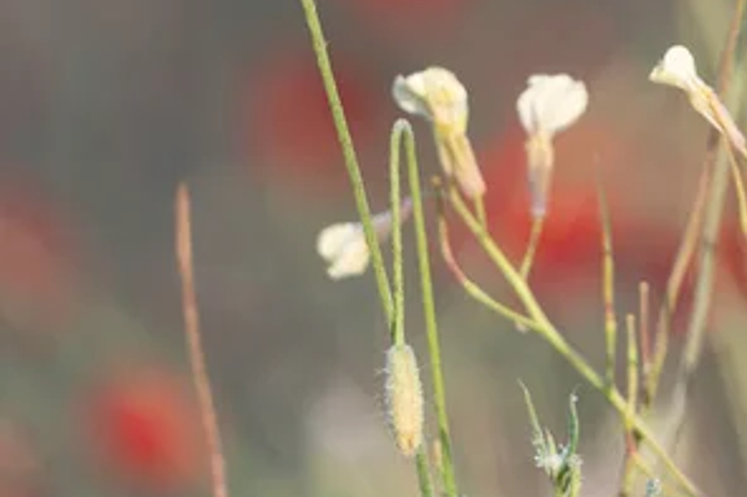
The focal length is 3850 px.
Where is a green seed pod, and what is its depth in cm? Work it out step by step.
Pixel: (405, 399)
Edge pixels: (399, 344), (410, 457)
Span in pixels = √((410 − 399)² + (457 − 344)²) = 114 px
Real span ≈ 1.9 cm
Depth = focal length × real span / span in pixels = 3850 × 1.9 / 114 = 64.2 cm
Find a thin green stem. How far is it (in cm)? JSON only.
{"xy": [730, 92], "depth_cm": 73.8}
